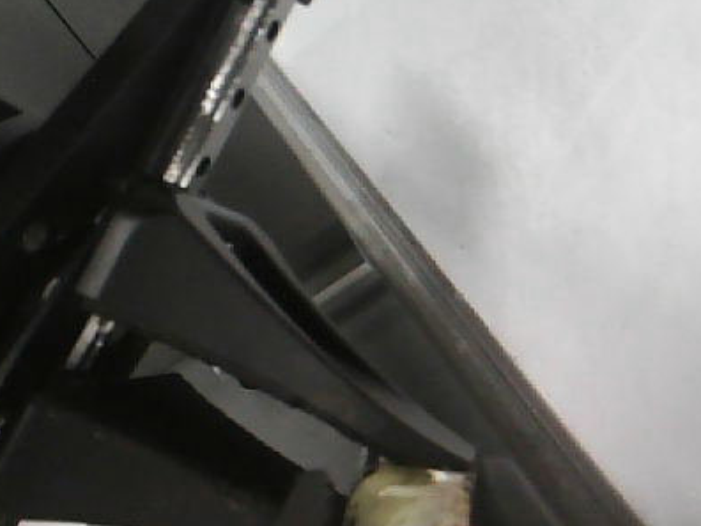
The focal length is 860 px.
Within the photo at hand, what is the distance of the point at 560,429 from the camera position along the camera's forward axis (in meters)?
0.232

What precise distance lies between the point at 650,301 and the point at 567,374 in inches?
1.34

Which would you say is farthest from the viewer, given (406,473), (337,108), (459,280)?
(337,108)

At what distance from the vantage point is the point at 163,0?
6.33 inches

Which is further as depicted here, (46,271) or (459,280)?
(459,280)

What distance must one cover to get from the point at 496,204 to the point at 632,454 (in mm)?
80

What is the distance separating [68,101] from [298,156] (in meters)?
0.184

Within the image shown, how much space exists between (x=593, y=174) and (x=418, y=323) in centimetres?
8.2

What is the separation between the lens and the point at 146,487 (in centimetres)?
14.6

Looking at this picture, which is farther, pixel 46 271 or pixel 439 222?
pixel 439 222

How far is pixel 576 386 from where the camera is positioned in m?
0.227

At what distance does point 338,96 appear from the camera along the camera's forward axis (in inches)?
12.61

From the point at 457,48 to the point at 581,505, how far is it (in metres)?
0.137

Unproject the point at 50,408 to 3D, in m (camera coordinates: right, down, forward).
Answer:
(-0.049, 0.024, 0.146)

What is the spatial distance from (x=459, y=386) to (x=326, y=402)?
12.5cm

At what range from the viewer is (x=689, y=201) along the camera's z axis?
0.197 m

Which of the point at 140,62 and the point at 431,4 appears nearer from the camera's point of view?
the point at 140,62

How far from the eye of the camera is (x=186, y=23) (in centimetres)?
16.0

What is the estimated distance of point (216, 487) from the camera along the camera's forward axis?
14.5 centimetres

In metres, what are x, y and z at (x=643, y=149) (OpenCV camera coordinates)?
(0.070, -0.027, 0.206)

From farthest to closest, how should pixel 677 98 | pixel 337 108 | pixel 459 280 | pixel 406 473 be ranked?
1. pixel 337 108
2. pixel 459 280
3. pixel 677 98
4. pixel 406 473

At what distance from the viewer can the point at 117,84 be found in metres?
0.155

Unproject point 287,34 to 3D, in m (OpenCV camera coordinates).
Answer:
(-0.025, -0.090, 0.350)
